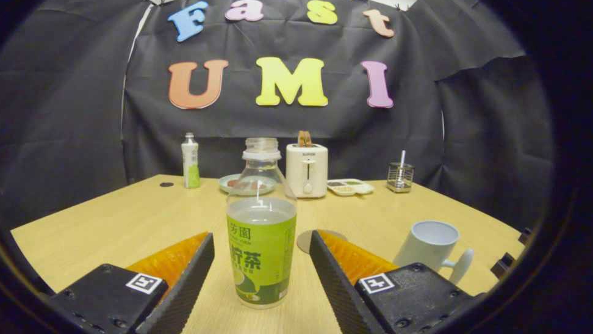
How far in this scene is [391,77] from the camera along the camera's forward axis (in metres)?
0.903

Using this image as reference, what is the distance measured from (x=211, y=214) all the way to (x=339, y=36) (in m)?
1.157

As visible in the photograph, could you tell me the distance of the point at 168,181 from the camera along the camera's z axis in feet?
2.381

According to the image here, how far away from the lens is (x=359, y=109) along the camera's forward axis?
91.4 centimetres

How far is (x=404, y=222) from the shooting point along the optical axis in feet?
1.304

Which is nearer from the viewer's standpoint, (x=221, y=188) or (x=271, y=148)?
(x=271, y=148)

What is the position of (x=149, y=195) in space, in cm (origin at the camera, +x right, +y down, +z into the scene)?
(-47.9, 11.7, 51.4)

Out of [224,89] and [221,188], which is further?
[224,89]

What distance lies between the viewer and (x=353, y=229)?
38.7 centimetres

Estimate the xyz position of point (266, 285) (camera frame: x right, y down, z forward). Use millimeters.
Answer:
(-21, 122, 144)

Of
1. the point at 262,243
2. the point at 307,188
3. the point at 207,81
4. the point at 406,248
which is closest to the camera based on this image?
the point at 262,243

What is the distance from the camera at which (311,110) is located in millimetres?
895

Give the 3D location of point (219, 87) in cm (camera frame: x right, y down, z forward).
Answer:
(-35.9, -43.8, 81.8)

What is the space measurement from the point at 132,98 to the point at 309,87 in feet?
3.008

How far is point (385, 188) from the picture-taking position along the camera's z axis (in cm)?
70.1

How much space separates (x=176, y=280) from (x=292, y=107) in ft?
2.954

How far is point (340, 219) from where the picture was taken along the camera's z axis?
1.449ft

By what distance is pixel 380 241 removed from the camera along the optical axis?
32.8 cm

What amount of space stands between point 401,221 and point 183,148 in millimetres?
703

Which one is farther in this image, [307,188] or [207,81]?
[207,81]

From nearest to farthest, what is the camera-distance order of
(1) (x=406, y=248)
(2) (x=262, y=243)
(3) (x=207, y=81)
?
(2) (x=262, y=243) → (1) (x=406, y=248) → (3) (x=207, y=81)

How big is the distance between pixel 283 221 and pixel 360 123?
89.8 centimetres

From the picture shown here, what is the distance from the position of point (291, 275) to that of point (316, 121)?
0.789 meters
